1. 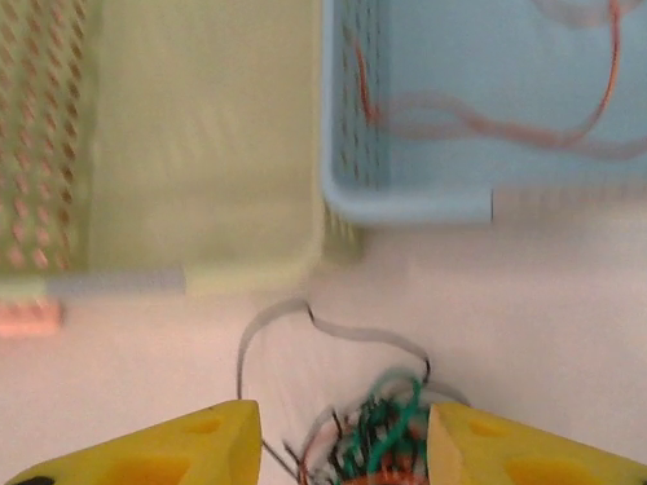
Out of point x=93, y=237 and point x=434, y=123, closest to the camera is point x=434, y=123.
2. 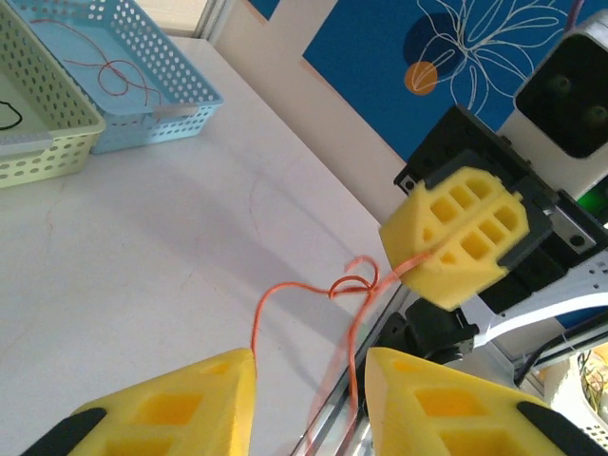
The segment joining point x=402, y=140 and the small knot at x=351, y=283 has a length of 12.7 inches.
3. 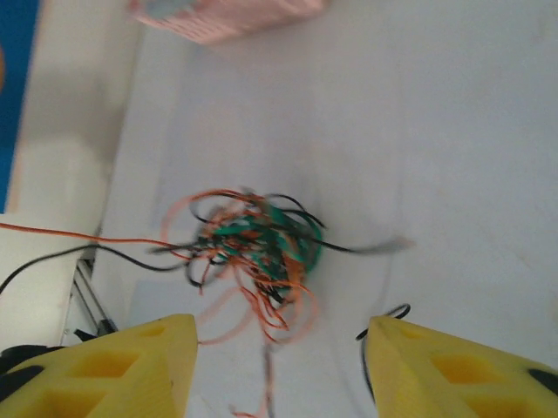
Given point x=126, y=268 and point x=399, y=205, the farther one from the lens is point x=126, y=268.
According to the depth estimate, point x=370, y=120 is 8.1 inches from the camera.
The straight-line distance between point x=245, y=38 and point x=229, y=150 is 4.2 inches.
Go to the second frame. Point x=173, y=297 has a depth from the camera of 16.7 inches.
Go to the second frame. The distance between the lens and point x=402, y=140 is 29.7 inches.
